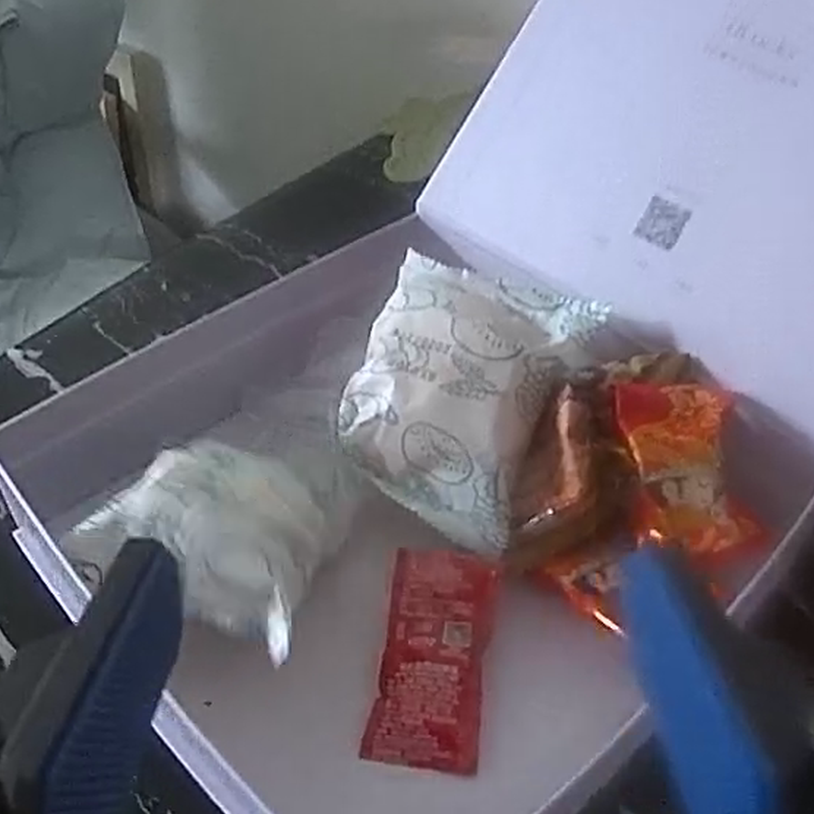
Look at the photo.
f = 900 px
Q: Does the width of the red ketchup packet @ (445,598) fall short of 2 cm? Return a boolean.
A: False
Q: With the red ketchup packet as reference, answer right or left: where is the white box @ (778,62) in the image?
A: Right.
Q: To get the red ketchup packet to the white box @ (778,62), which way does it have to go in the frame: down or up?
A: Up.
